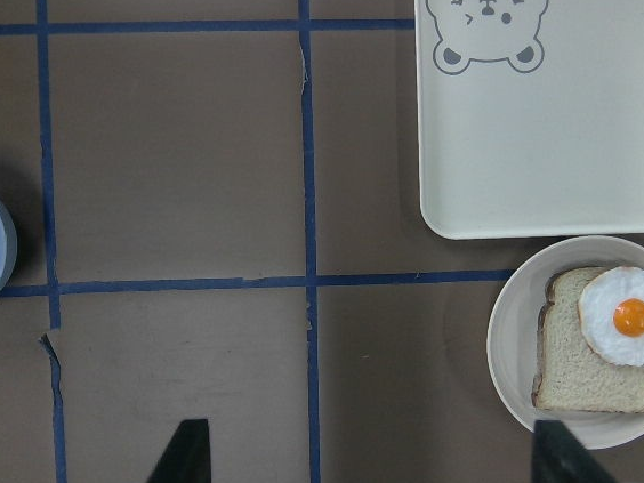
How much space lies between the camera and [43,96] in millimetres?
489

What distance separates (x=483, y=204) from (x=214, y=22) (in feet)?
1.00

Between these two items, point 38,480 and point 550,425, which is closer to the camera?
point 550,425

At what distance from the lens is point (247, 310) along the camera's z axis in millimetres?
501

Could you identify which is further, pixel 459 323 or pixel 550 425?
pixel 459 323

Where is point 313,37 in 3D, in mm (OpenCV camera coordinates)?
(-8, -190, 494)

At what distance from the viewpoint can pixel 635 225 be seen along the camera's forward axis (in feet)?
1.66

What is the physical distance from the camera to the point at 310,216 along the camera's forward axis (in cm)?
49.9

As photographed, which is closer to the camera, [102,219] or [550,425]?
[550,425]

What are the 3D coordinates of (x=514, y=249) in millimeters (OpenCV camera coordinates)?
(184, 8, 506)

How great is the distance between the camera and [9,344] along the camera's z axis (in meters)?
0.50

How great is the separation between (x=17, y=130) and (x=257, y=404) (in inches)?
13.32

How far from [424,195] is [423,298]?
0.321 feet

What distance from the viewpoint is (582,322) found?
0.49 metres

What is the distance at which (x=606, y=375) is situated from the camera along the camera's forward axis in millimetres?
489

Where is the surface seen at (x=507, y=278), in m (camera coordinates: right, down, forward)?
(0.178, 0.035, 0.506)

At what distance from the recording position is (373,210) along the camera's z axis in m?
0.50

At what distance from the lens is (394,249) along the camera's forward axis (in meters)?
0.50

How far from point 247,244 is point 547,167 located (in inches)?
11.59

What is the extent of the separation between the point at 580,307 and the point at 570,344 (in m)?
0.04

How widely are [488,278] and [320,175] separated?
0.617 feet
